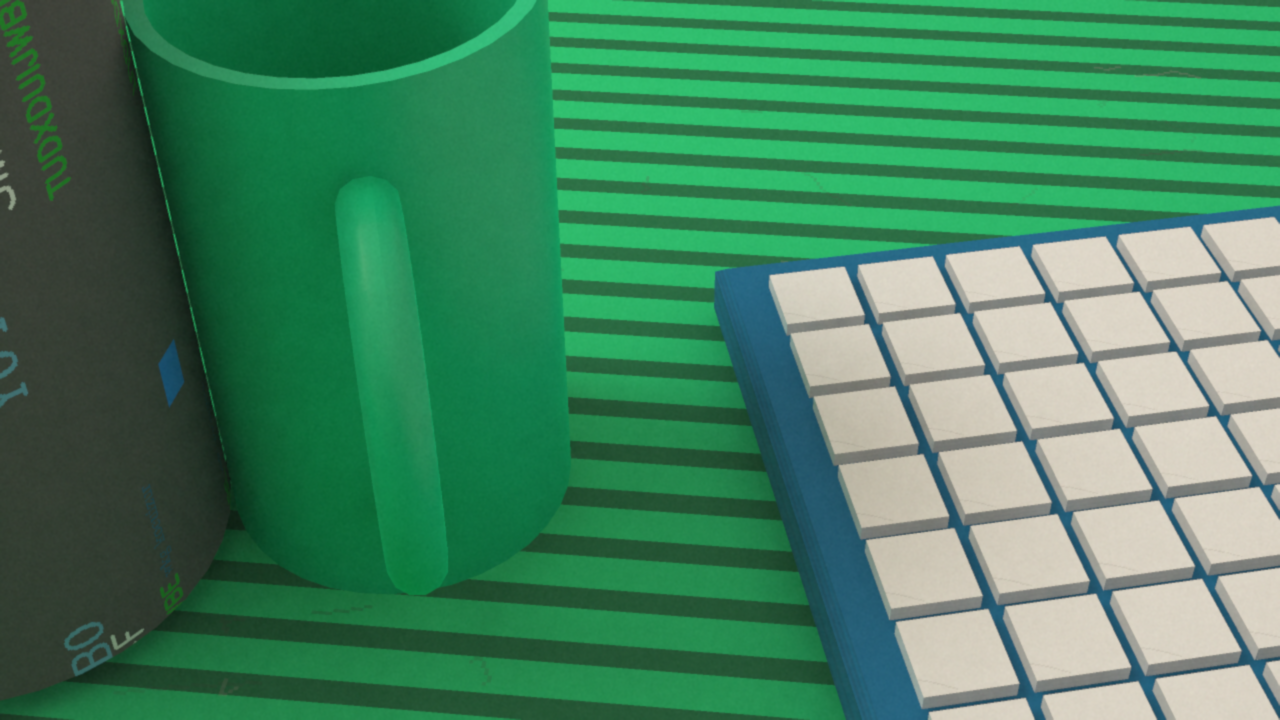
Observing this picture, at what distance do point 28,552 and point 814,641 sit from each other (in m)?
0.134

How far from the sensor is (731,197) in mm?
416

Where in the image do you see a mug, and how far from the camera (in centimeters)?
[283, 283], 27.8 centimeters

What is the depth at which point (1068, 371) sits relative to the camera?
1.125ft

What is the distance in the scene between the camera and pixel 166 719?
30.3 centimetres

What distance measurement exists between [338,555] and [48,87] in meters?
0.107

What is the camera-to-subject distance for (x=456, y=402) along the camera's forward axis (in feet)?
0.979

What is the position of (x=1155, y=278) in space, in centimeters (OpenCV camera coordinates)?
(10.6, -1.7, 36.4)

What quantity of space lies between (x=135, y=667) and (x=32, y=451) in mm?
57

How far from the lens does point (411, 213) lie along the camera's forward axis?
10.64 inches

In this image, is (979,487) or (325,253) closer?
(325,253)

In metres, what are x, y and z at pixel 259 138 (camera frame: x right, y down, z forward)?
(-0.056, -0.033, 0.260)

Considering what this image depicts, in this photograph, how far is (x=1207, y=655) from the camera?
0.950ft

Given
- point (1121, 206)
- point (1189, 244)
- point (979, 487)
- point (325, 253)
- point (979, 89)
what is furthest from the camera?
point (979, 89)

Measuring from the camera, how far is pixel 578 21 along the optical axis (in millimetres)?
478

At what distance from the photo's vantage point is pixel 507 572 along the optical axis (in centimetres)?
32.8

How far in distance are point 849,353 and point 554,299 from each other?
0.222ft

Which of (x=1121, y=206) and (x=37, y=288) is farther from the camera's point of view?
(x=1121, y=206)
